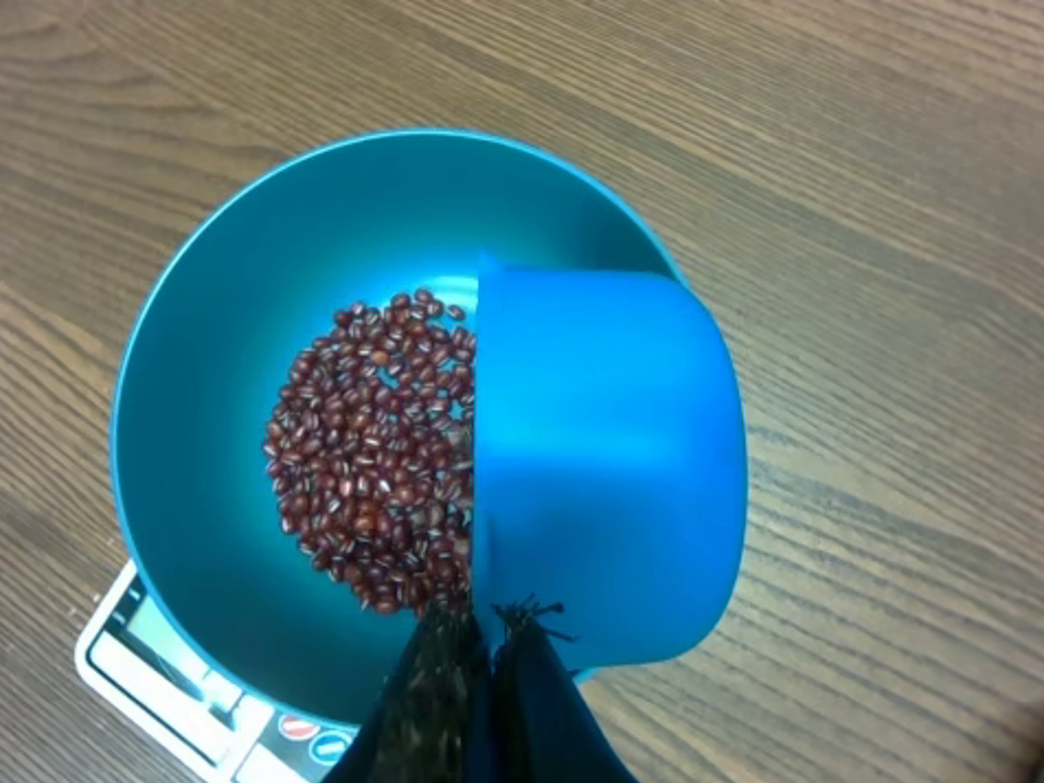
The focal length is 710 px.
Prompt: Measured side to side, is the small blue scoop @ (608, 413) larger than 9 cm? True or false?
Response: False

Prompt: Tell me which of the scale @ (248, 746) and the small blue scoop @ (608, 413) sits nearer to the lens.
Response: The small blue scoop

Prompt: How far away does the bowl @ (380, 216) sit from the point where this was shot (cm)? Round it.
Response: 23 cm

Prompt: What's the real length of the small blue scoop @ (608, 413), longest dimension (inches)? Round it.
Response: 3 in

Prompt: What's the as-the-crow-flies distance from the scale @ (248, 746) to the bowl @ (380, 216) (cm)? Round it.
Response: 19 cm

